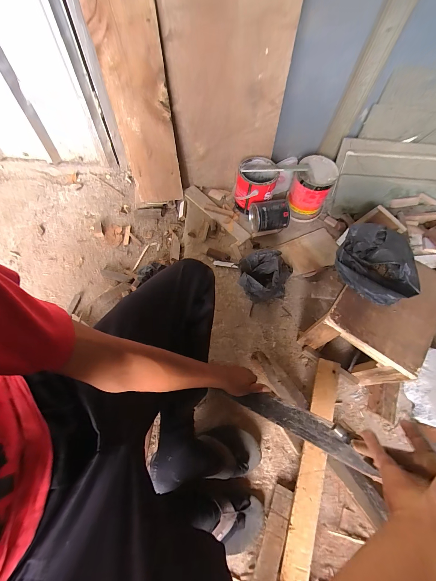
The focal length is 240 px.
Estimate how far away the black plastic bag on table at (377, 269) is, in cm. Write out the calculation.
Edges: (335, 265), (416, 265)
Physical span ≈ 20.6 cm
Span in the image = 416 - 335 = 81 px
Depth = focal length × physical span / span in the image = 240 × 20.6 / 81 = 61.0 cm
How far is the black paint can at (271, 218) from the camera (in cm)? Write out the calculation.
Edges: (248, 215), (290, 215)
Physical span ≈ 16.0 cm
Span in the image = 290 - 248 = 42 px
Depth = focal length × physical span / span in the image = 240 × 16.0 / 42 = 91.4 cm
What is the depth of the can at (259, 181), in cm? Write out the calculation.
Edges: (246, 158), (246, 213)
Physical span ≈ 21.6 cm
Span in the image = 213 - 158 = 55 px
Depth = focal length × physical span / span in the image = 240 × 21.6 / 55 = 94.3 cm
